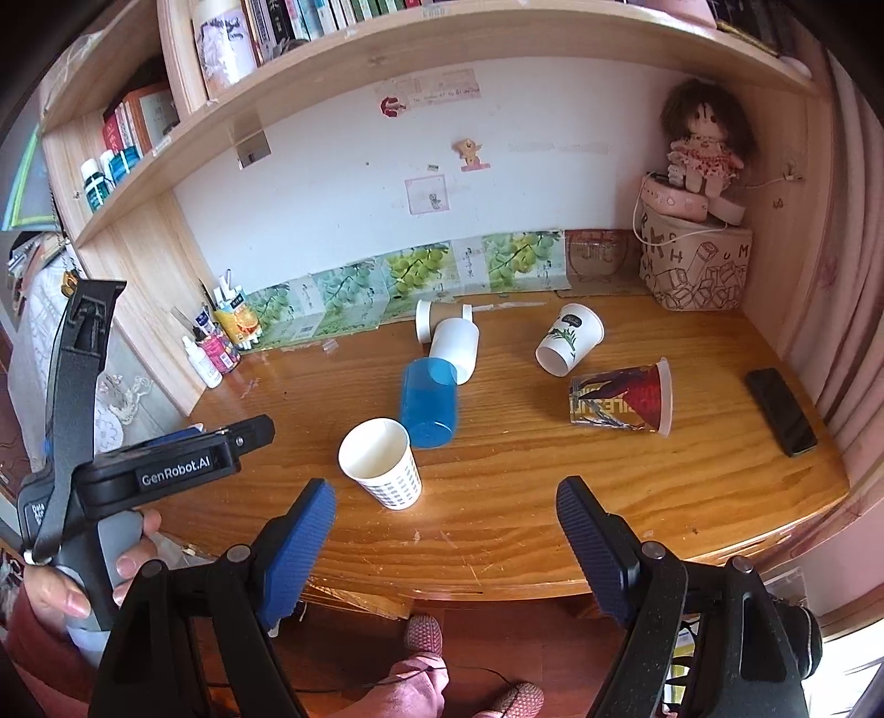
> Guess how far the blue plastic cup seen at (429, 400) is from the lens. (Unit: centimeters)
That's 39.3 centimeters.
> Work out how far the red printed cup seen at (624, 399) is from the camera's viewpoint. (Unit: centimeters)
Roughly 32.1 centimeters from the viewpoint.
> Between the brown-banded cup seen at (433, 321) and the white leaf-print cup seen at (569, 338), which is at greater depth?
It's the brown-banded cup.
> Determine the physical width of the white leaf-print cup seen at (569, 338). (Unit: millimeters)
Around 61 millimeters, I'd say.
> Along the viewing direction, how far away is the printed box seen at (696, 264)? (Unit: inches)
It's 16.7 inches away.
